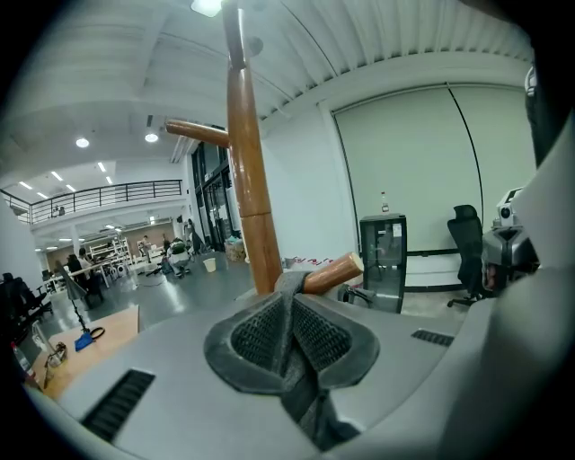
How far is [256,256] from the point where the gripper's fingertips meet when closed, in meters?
0.05

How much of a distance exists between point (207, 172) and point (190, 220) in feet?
6.05

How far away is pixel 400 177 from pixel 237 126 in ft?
6.58

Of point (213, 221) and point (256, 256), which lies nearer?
point (256, 256)

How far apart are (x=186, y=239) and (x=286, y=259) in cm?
417.4

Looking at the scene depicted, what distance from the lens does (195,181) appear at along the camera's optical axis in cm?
434.5

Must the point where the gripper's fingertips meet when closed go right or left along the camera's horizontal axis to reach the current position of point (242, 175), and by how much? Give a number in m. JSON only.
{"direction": "left", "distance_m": 0.050}

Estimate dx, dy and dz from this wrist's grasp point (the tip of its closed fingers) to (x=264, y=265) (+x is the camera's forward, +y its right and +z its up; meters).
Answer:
(0.015, -0.030, 0.018)

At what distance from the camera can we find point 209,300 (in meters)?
1.57

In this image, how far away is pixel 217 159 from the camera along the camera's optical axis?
132.64 inches

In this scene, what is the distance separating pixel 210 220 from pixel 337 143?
4.12m

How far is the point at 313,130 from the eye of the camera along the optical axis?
169.2cm

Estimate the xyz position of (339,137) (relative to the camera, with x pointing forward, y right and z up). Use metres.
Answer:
(1.634, 0.721, 1.286)

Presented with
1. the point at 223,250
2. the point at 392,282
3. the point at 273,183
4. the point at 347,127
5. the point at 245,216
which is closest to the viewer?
the point at 245,216

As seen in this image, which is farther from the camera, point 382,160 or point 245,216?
point 382,160

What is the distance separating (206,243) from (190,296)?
9.839 feet

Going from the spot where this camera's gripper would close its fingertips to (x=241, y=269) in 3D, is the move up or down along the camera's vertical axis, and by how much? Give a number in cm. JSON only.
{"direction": "down", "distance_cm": 75.3}

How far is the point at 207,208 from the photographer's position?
13.154 feet

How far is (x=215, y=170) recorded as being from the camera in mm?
3416

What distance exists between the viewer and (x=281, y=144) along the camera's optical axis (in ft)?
6.57

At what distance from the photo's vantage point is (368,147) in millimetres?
1494

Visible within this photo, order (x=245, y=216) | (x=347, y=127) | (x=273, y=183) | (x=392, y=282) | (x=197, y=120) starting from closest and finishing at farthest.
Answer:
(x=245, y=216)
(x=392, y=282)
(x=197, y=120)
(x=347, y=127)
(x=273, y=183)

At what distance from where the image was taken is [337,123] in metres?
1.63

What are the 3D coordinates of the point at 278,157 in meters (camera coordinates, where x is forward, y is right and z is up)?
(2.072, -0.147, 1.157)

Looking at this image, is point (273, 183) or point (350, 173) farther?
point (273, 183)

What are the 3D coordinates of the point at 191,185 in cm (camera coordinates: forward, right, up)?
(435.2, -361.1, 160.3)

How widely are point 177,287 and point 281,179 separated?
2727mm
